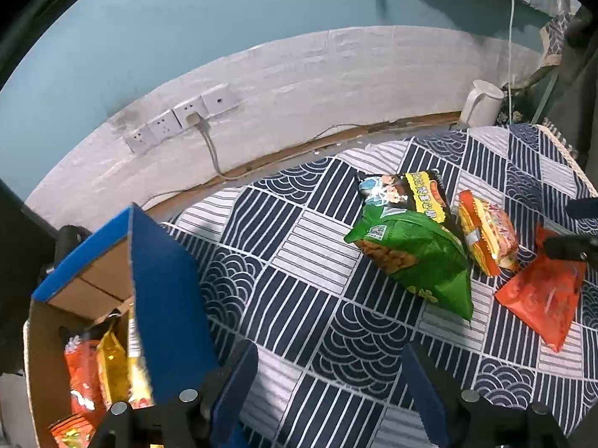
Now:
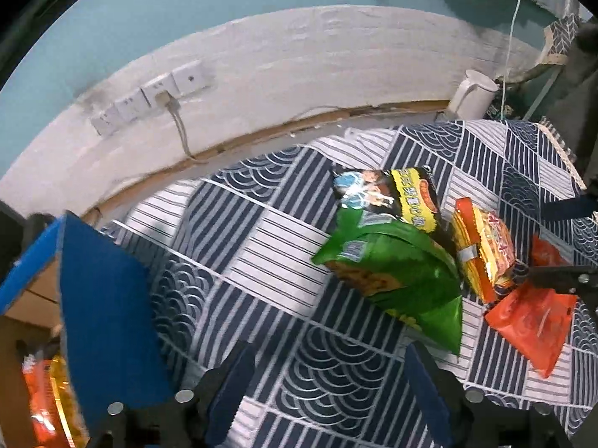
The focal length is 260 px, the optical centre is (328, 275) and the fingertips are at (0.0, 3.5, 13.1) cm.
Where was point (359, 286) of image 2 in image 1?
[383, 262]
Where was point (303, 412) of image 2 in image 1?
[337, 376]
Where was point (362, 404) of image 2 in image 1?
[390, 369]
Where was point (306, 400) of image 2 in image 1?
[340, 365]
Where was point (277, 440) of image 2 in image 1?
[313, 402]
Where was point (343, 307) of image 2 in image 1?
[371, 285]
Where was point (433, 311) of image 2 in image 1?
[445, 282]
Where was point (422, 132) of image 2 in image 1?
[431, 141]
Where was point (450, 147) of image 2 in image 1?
[456, 152]
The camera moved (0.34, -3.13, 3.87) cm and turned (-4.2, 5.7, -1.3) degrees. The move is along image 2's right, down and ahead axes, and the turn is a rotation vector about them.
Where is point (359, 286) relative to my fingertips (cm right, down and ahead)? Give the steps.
Same point in image 1: (383, 262)
Lens distortion: small
With the camera's turn undone = (383, 262) rotated by (4.2, -5.7, 1.3) degrees = (357, 244)
Disparity in y = 244 - 286 = -42 px
Pixels from centre = 244 - 275 = -31 px
Depth = (focal length × move down - pixels from centre × move ahead) / disparity = (260 × (-3.13) - (-31) × 3.87) / (-42) = (-813.8 - (-119.97)) / (-42) = -693.83 / (-42) = 16.5 cm
Right of the camera = (x - centre x) × depth / focal length = (359 - 328) × 16.5 / 260 = 2.0 cm
Down from the camera = (y - centre y) × depth / focal length = (286 - 275) × 16.5 / 260 = 0.7 cm
Offset = (right, down, depth) - fingertips = (2.0, 0.7, 16.5) - (0.0, 3.5, 13.1) = (2.0, -2.8, 3.4) cm
If I closed now, would that point be between the fingertips? no
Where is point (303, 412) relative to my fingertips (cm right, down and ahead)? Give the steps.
Same point in image 1: (337, 376)
Lens distortion: too large to triangulate
Depth ≈ 16.8 cm
Right of the camera ≈ -1.8 cm
Down from the camera ≈ 9.9 cm
Offset = (right, down, depth) - fingertips = (-1.8, 9.9, 16.8) - (0.0, 3.5, 13.1) = (-1.8, 6.4, 3.7) cm
If I closed now, would that point be between the fingertips? no
